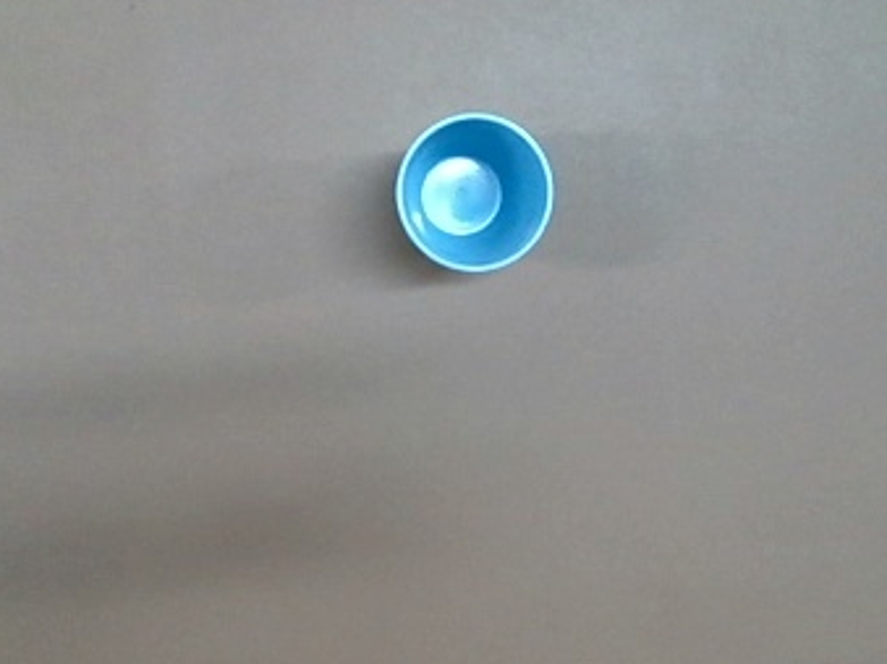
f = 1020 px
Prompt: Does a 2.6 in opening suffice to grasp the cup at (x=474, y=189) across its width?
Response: no

